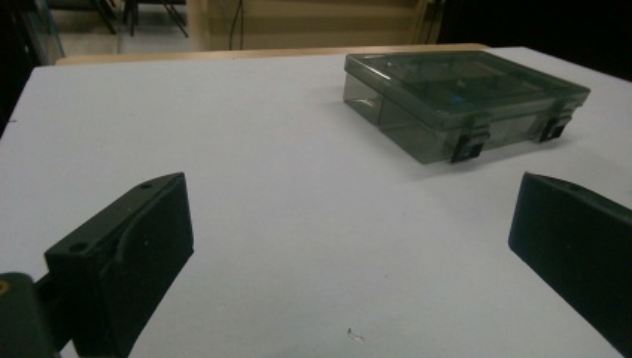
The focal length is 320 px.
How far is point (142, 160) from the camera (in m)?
0.22
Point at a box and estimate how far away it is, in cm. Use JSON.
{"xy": [456, 103], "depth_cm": 24.1}
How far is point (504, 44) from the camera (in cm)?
126.3
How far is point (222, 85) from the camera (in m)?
0.34
